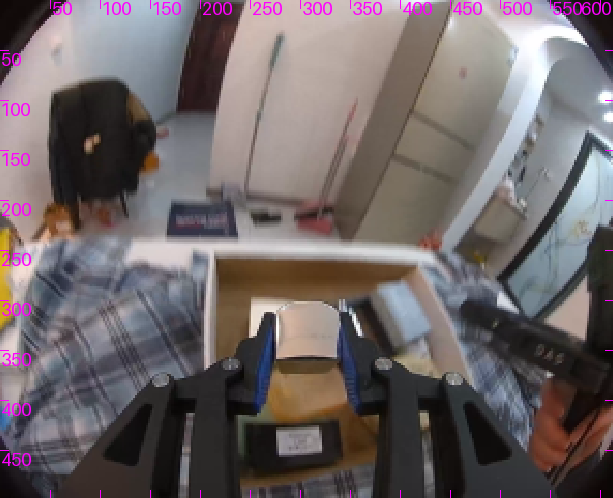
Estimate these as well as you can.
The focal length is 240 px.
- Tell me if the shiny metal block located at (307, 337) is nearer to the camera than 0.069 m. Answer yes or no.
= No
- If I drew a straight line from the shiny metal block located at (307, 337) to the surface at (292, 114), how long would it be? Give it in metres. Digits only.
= 1.45
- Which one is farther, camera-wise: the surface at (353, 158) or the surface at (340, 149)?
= surface at (353, 158)
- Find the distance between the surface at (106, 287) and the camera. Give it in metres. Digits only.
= 0.16
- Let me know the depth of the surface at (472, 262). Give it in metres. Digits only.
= 2.05
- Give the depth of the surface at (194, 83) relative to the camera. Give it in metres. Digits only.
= 2.67
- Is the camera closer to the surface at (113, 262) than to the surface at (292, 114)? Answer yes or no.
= Yes
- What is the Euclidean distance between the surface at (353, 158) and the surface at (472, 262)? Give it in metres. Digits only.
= 1.72
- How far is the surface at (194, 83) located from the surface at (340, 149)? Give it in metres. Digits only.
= 3.28
